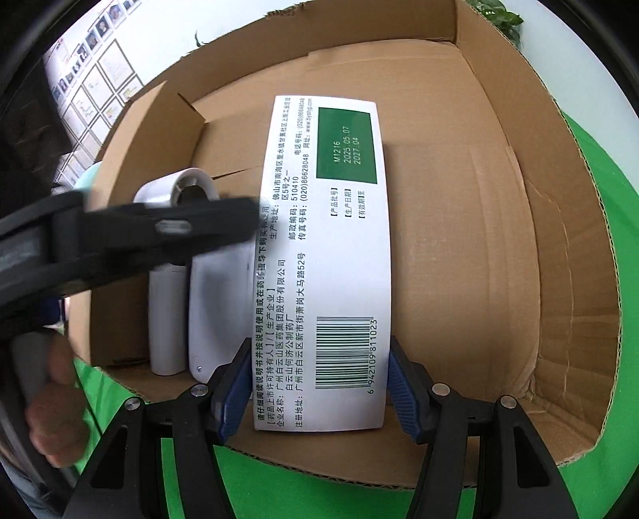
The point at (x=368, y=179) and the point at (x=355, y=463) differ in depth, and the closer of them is the point at (x=355, y=463).
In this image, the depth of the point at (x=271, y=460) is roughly 3 inches.
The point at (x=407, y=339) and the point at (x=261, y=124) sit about 8 inches from each other.
